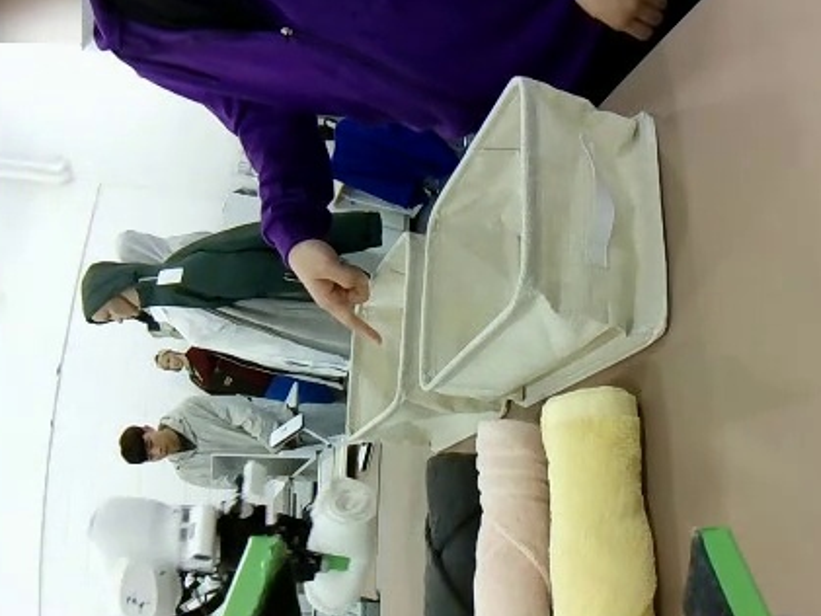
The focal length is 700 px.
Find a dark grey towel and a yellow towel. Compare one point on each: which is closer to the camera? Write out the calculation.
Dark grey towel: at (451, 531), depth ~ 77.1 cm
Yellow towel: at (603, 570), depth ~ 49.5 cm
Compare the depths: 49.5 < 77.1
Answer: yellow towel
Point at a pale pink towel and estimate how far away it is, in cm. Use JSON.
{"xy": [511, 550], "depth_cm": 64.1}
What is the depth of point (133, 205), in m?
5.151
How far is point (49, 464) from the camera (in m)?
4.153
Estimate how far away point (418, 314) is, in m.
0.785
